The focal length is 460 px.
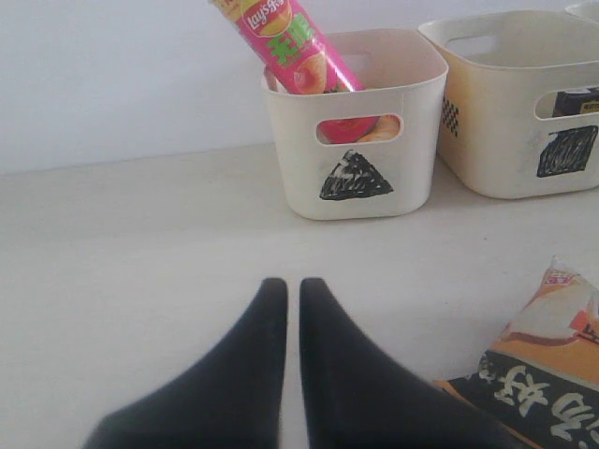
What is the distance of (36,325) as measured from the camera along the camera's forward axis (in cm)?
39.9

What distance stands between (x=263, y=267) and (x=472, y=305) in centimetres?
18.4

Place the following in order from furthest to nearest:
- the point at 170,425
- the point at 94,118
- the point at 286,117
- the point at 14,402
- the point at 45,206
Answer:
the point at 94,118 > the point at 45,206 > the point at 286,117 > the point at 14,402 > the point at 170,425

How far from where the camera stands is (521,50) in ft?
1.971

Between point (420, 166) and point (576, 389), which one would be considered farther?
point (420, 166)

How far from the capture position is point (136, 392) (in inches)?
12.96

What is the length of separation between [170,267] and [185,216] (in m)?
0.089

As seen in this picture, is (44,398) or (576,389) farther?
(44,398)

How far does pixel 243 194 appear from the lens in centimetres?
55.6

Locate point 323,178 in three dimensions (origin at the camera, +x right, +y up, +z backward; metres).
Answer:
(0.025, 0.025, -0.446)

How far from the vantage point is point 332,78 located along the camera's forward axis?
0.477m

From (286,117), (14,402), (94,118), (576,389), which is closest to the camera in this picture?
(576,389)

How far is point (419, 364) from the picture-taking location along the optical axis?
0.324 metres

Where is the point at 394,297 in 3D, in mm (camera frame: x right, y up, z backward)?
(80, -78, -381)

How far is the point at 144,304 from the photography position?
0.407 metres

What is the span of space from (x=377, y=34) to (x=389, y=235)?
28.5 cm

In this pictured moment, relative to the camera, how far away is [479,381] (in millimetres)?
282

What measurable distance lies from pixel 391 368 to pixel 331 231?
399mm

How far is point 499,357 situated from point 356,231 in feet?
0.678

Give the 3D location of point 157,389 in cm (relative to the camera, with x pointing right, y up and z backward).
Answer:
(-9.9, -13.2, -33.0)

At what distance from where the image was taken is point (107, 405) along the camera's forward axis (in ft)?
1.059

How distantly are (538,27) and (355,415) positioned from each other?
0.647 m

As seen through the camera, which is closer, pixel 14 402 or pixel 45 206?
pixel 14 402
